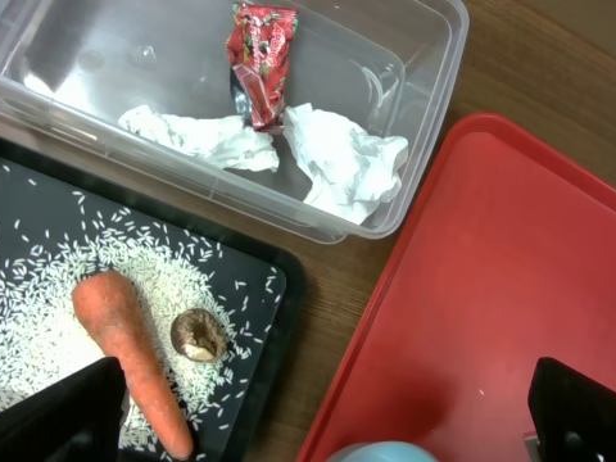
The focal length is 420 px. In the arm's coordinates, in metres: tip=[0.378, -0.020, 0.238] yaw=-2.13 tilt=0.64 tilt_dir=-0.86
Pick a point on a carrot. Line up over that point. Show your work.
Carrot: pixel (107, 307)
Going straight down, the gripper lands at: (262, 317)
Offset right in the image ~ -0.105 m
Offset up in the image ~ 0.008 m
Image right, in the arm's axes = (cos(yaw), sin(yaw)) = (cos(-2.13), sin(-2.13)) = (-0.531, -0.848)
Image up, in the arm's axes = (-sin(yaw), cos(yaw)) = (0.848, -0.531)
Move = offset right * image right + offset up * image up = -0.105 * (-0.531, -0.848) + 0.008 * (0.848, -0.531) = (0.063, 0.085) m
New position = tip + move = (0.378, -0.020) + (0.063, 0.085) = (0.441, 0.065) m
Length of the move = sqrt(0.063**2 + 0.085**2) = 0.106 m
Lined up before the move (within 0.02 m)? 0.106 >= 0.02, so no
